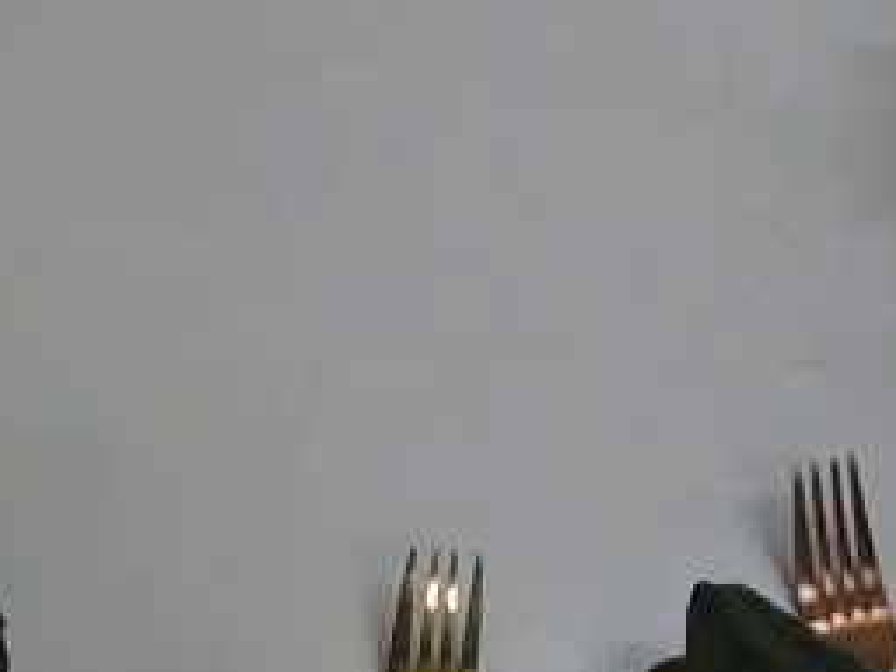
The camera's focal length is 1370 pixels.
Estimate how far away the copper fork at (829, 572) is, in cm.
38.9
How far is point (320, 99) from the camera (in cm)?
43.0
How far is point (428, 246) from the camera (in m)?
0.412
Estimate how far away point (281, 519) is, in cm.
36.8
